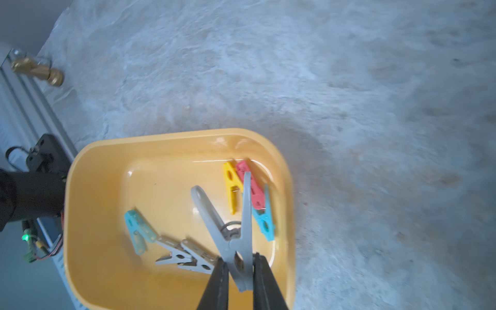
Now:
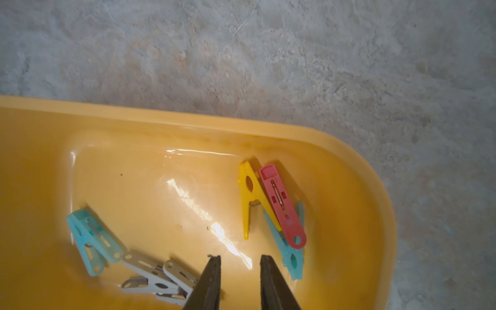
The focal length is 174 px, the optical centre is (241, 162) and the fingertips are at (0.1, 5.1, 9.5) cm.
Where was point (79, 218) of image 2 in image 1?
[131, 214]
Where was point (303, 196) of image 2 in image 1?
[268, 179]
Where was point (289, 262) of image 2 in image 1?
[263, 227]
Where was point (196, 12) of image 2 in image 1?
[193, 83]
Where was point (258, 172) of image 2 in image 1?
[235, 167]
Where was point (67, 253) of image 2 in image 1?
[123, 241]
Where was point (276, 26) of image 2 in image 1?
[238, 80]
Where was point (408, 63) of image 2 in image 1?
[322, 83]
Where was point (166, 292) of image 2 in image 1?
[184, 261]
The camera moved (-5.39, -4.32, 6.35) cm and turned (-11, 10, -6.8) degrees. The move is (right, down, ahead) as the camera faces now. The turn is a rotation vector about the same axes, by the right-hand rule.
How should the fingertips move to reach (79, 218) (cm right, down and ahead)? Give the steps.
Match in image 1: (131, 214)
Lens distortion: small
With the camera's turn undone = (131, 214) rotated by (11, -10, 6.8) degrees = (83, 167)
Shift in y = 167 - 218 = -51 px
Pixels from centre = 167 - 162 = 5 px
Depth = (focal length · move down - pixels from centre · move ahead) / shift = (174 · (-4.32) - 5 · 6.35) / (-51) = (-751.68 - 31.75) / (-51) = -783.43 / (-51) = 15.4 cm
Right of the camera ≈ -14.3 cm
Down from the camera ≈ 4.5 cm
Offset = (right, down, depth) - fingertips = (-14.3, 4.5, 15.4) - (0.1, 5.1, 9.5) = (-14.4, -0.6, 5.9) cm
Between the fingers? no
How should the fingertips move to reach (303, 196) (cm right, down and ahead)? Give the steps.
Match in image 1: (268, 179)
Lens distortion: small
With the camera's turn undone = (268, 179) rotated by (11, -10, 6.8) degrees = (237, 147)
Shift in x = 237 - 303 = -66 px
Pixels from centre = 237 - 241 = -4 px
Depth = (focal length · move right - pixels from centre · move ahead) / shift = (174 · (-5.39) - (-4) · 6.35) / (-66) = (-937.86 - (-25.4)) / (-66) = -912.46 / (-66) = 13.8 cm
Right of the camera ≈ 5.0 cm
Down from the camera ≈ 2.5 cm
Offset = (right, down, depth) - fingertips = (5.0, 2.5, 13.8) - (0.1, 5.1, 9.5) = (4.9, -2.6, 4.3) cm
Between the fingers? no
